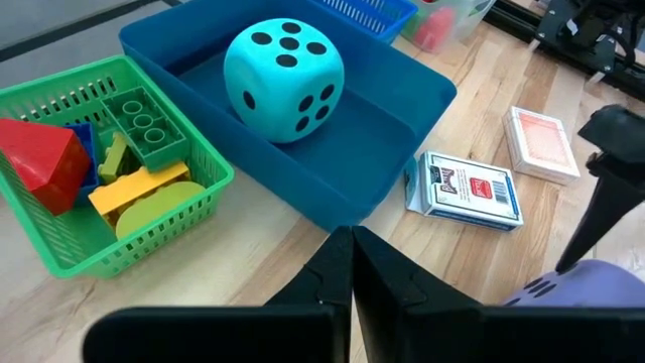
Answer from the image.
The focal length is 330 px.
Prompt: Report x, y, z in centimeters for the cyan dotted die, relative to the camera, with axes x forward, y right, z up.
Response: [25.1, -3.1, 9.4]

